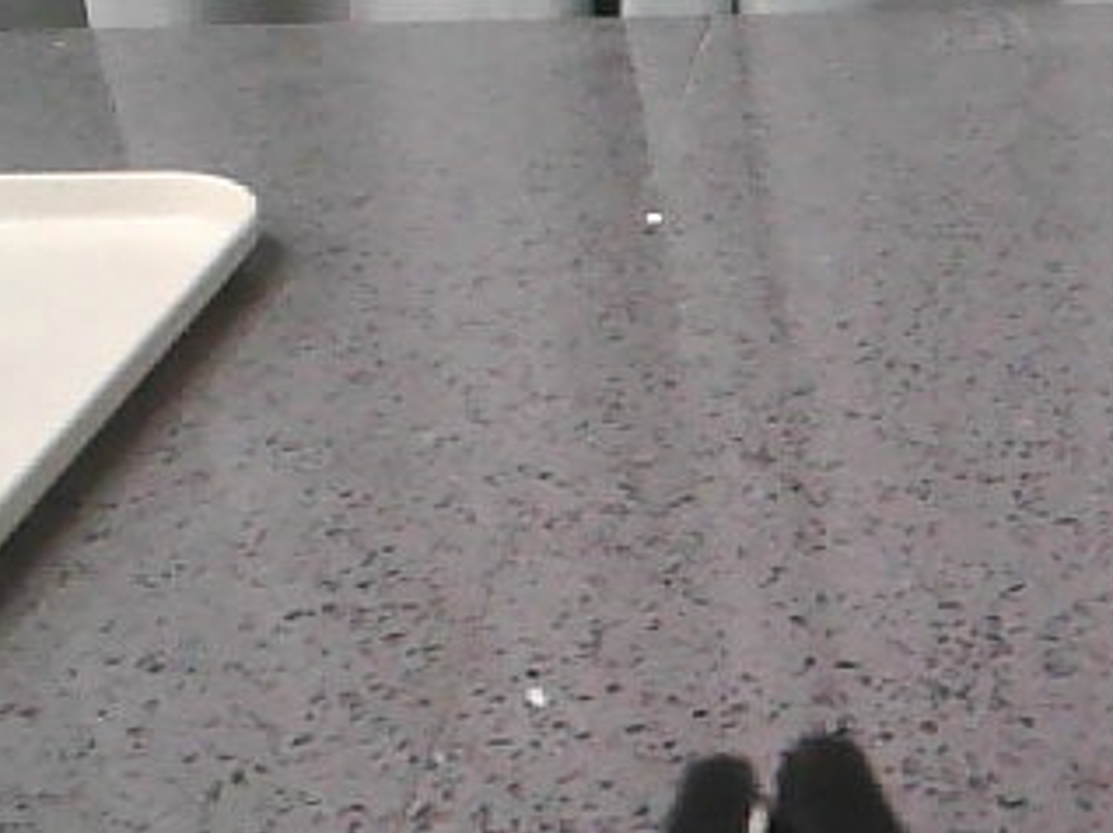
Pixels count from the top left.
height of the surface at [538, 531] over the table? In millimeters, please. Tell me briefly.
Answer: The surface at [538, 531] is 0 millimetres above the table.
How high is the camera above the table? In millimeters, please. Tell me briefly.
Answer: The lens's height over the table is 159 millimetres.
